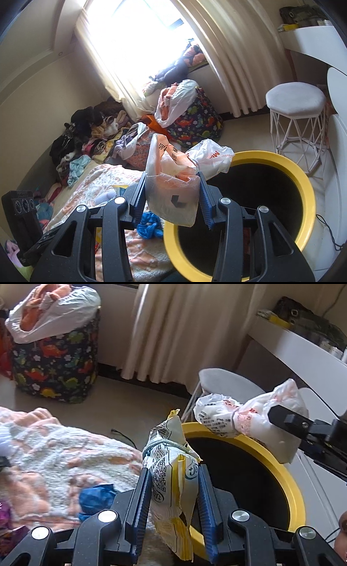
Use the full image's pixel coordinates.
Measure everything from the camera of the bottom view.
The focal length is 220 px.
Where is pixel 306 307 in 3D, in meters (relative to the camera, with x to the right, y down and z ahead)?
(0.907, -0.797, 1.155)

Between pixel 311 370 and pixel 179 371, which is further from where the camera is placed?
pixel 179 371

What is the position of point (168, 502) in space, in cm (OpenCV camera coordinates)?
(-0.2, 4.0, 11.1)

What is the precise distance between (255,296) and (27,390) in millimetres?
1390

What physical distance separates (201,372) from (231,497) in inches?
32.85

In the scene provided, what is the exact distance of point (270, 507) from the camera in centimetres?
36.3

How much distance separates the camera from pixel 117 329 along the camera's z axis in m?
1.233

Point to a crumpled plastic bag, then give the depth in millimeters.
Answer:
[243,419], 220 millimeters

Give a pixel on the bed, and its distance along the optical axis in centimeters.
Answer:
[45, 452], 26.7 centimeters

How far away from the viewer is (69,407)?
1.113 meters

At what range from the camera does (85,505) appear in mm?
213

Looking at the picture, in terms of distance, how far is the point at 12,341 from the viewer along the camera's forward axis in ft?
2.764

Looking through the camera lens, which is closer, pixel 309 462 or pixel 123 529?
pixel 123 529

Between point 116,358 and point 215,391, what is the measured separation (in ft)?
2.705

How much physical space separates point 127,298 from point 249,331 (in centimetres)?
75.5

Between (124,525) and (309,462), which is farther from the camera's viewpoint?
(309,462)

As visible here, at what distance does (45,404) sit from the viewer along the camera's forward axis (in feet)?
3.488

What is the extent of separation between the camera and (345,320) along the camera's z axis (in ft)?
3.002

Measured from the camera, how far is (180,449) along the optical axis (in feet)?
0.406

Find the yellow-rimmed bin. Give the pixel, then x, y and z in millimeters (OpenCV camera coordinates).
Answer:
[286,481], at (206, 102, 358)
